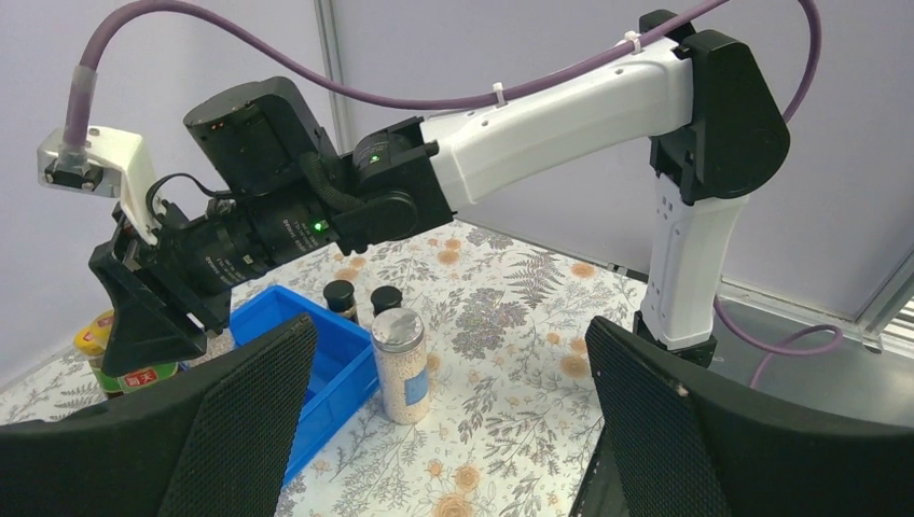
- farther from camera (the silver-lidded jar near (398, 329) vs the tiny black-capped bottle near (337, 290)): The tiny black-capped bottle.
- the silver-lidded jar near (398, 329) span across: 0.055 m.
- measured depth of the blue plastic tray near (344, 371): 0.542 m.
- Euclidean distance the tiny black-capped bottle near (337, 290) to the silver-lidded jar near (398, 329): 0.151 m.
